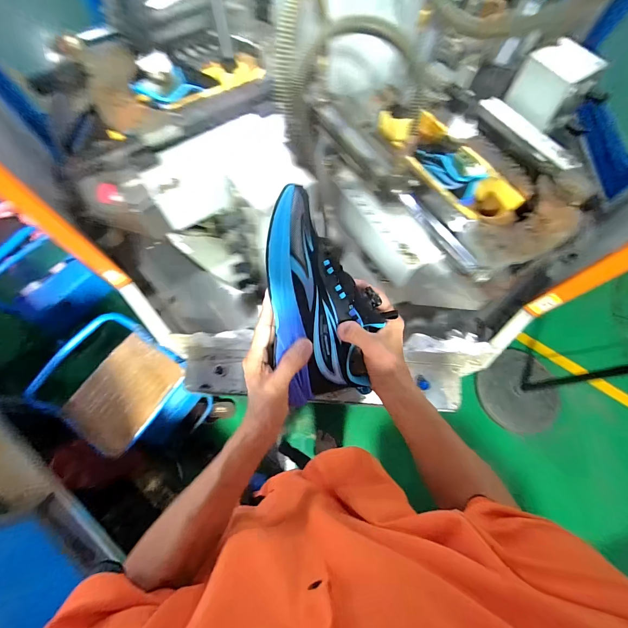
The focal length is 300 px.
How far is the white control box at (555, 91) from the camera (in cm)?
76.2
